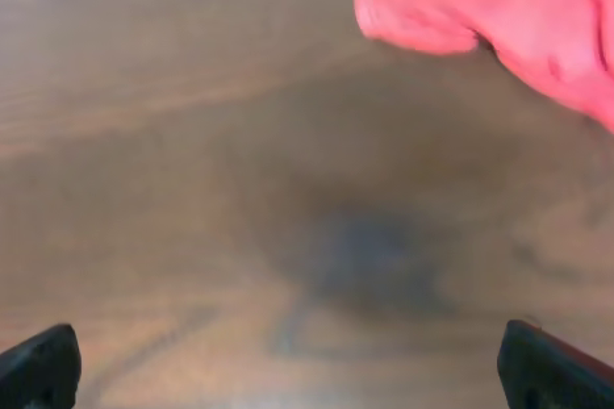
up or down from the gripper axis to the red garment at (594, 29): up
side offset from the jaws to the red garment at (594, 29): 22 cm right
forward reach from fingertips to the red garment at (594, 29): 26 cm
